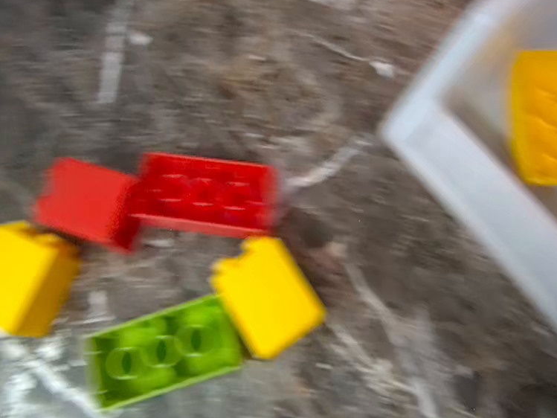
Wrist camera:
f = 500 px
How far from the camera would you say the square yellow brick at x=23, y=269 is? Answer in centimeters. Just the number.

22.8

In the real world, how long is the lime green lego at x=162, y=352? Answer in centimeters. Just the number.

6.8

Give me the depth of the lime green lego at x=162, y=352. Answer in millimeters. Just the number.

228

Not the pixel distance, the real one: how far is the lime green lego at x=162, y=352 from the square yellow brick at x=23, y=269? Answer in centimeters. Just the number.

7.3

